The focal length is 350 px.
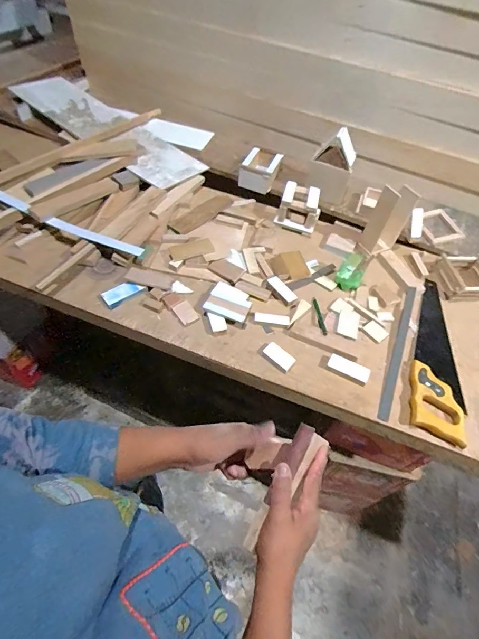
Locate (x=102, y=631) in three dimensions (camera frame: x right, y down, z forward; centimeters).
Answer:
(-9.1, 20.6, 23.2)

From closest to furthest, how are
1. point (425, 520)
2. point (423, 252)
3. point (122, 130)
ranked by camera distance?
1. point (423, 252)
2. point (122, 130)
3. point (425, 520)

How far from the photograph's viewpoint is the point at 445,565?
1.221 m

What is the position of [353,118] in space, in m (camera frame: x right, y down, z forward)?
(0.332, -0.589, 1.024)

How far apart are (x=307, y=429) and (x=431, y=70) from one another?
3.205 ft

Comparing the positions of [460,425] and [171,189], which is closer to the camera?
[460,425]

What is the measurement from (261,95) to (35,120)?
2.371 ft

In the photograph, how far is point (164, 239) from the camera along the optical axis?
0.883m

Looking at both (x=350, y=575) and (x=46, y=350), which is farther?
(x=46, y=350)

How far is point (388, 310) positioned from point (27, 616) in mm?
787

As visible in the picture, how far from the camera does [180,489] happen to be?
1294mm

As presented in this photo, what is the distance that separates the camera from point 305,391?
0.682 m

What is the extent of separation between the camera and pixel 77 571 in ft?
0.826

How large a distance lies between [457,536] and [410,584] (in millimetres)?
272

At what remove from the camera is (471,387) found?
0.716 m

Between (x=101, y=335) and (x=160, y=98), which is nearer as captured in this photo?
(x=160, y=98)

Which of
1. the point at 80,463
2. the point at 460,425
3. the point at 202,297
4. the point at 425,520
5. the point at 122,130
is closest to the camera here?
the point at 80,463

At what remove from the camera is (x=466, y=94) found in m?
0.895

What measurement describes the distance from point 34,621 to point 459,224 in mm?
1195

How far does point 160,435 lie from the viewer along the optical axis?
0.421m

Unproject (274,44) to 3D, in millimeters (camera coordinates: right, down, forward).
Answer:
(95, -754, 959)

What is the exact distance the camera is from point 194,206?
975 mm

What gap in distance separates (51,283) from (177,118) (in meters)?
0.752
